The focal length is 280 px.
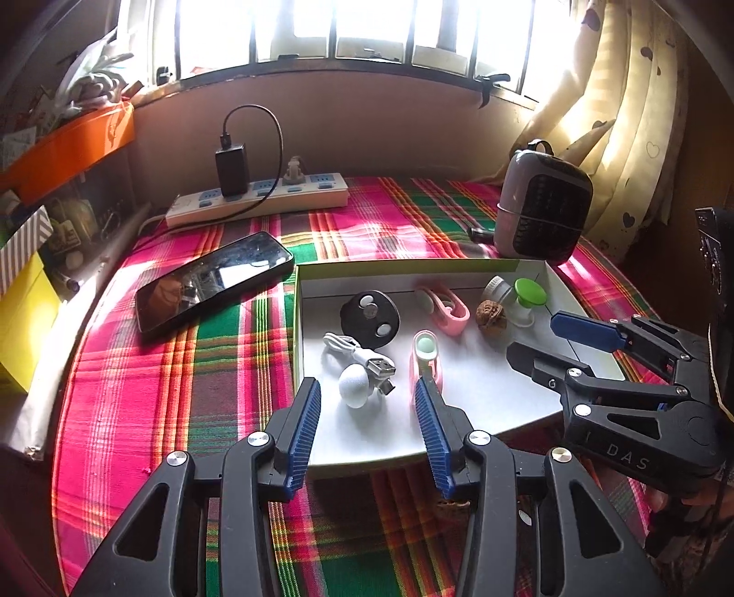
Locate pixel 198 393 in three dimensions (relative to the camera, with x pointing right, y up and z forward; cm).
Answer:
(-11.6, -5.6, 16.5)

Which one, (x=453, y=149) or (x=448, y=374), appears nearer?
(x=448, y=374)

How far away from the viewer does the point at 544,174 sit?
0.221 m

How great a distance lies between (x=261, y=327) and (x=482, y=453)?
0.184 m

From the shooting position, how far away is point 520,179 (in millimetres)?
236

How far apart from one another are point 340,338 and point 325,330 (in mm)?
25

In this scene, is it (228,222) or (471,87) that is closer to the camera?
(228,222)

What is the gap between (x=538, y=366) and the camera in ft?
0.407

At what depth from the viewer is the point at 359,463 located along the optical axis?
114mm

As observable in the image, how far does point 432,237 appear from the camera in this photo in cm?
32.0

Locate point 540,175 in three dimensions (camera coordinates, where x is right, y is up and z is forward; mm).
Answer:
(176, 138, 222)

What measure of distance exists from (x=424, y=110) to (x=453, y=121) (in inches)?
2.56

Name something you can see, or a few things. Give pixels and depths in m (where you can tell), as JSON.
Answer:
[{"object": "black disc", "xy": [370, 316], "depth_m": 0.193}, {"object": "white ball", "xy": [353, 383], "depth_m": 0.155}, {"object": "black phone", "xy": [216, 279], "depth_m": 0.229}, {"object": "white USB cable", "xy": [362, 353]}, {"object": "power strip", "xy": [256, 199], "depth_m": 0.322}, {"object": "shallow white box", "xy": [486, 395], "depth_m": 0.180}]

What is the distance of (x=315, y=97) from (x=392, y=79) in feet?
0.461

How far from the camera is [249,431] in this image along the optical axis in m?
0.153

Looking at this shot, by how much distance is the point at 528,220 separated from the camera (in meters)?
0.256

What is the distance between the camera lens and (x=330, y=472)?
0.397 ft

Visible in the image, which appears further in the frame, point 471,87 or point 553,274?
point 471,87
